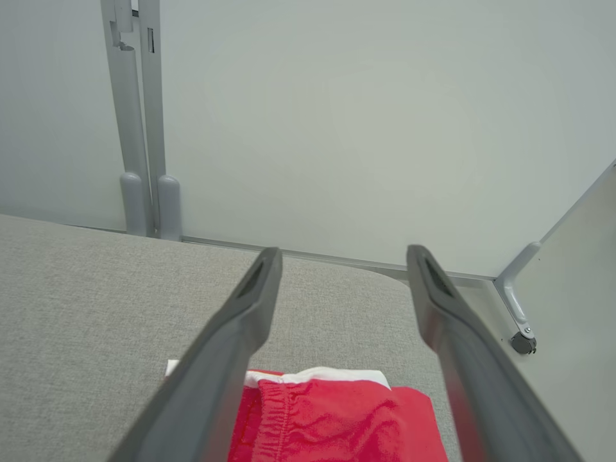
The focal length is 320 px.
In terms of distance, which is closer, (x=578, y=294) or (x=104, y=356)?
(x=104, y=356)

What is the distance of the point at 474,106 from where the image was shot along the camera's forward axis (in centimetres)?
53.0

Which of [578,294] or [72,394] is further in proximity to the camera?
[578,294]

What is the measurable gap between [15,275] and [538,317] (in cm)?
114.4

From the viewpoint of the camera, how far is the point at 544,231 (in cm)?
70.7

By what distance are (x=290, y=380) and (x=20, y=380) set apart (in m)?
0.184

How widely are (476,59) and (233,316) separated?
583 millimetres

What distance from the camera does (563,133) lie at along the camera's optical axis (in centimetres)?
56.3

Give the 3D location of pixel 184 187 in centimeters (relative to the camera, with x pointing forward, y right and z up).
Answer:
(60.8, -23.0, 8.1)

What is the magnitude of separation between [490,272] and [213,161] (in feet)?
2.346

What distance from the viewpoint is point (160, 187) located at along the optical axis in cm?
59.9

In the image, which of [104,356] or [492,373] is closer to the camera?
[492,373]

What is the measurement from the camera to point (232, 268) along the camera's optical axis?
345 mm

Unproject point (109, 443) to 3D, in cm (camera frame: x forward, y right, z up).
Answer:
(20.8, -12.9, -13.8)

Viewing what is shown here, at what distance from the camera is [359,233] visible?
692 millimetres

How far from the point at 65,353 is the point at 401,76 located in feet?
1.780

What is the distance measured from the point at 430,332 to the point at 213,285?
0.890 ft

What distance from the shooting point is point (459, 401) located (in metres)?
0.064

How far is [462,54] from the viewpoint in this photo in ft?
1.581

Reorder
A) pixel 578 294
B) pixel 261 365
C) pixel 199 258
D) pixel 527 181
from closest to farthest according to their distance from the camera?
pixel 261 365, pixel 199 258, pixel 527 181, pixel 578 294

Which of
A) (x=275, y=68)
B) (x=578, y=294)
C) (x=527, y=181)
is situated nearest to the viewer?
(x=275, y=68)

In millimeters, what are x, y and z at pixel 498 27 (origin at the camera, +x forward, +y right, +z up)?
(459, 295, 317)

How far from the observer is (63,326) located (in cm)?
25.5
